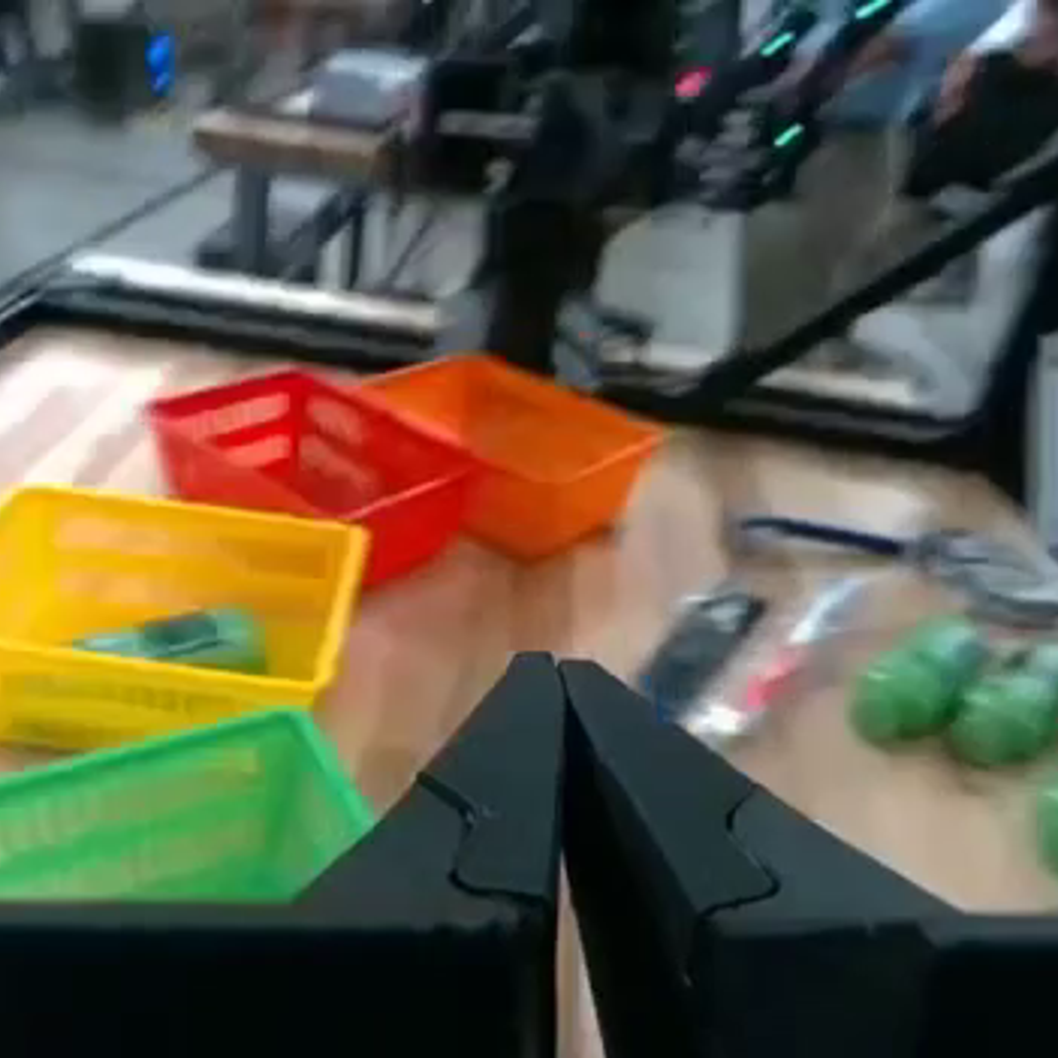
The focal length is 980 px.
Any idea how wide the green mini bottle located at (x=911, y=688) is? -> 4.1 cm
how far away is the green mini bottle located at (x=911, y=688) from the camera in this shot -> 47.9 cm
